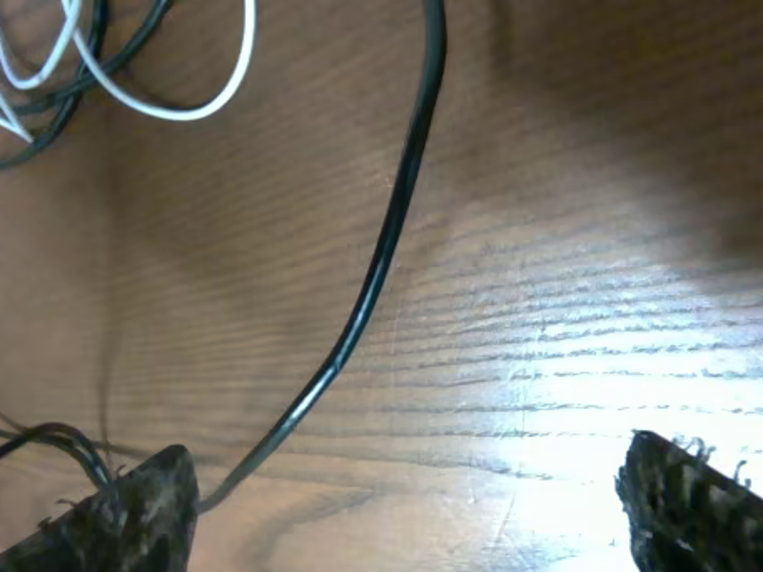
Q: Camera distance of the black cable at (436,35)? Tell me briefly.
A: 13.9 cm from the camera.
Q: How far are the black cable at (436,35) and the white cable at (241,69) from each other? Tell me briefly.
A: ~6.8 cm
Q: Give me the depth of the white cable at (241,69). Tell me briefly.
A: The white cable at (241,69) sits about 17.1 cm away.
